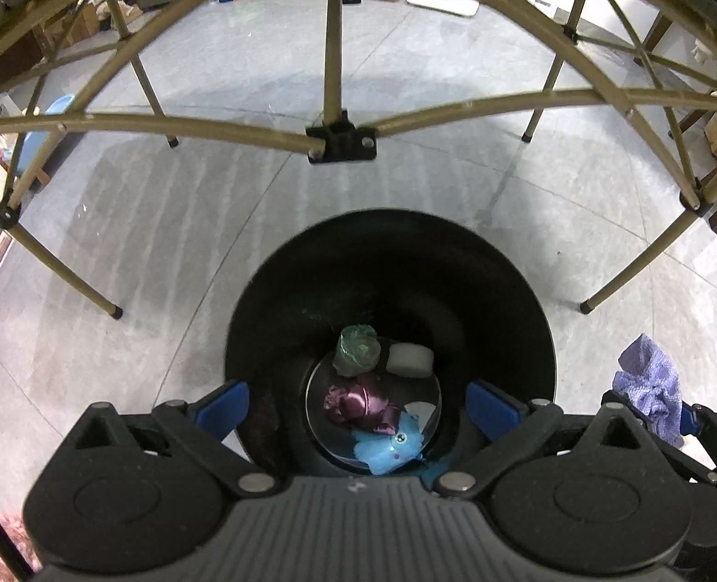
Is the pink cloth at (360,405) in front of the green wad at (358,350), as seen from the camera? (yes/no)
yes
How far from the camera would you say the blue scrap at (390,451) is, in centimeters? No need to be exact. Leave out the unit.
38
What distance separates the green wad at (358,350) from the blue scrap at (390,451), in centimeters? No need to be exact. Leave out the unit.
13
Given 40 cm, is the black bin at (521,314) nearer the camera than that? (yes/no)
yes
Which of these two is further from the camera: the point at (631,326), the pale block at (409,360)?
point at (631,326)
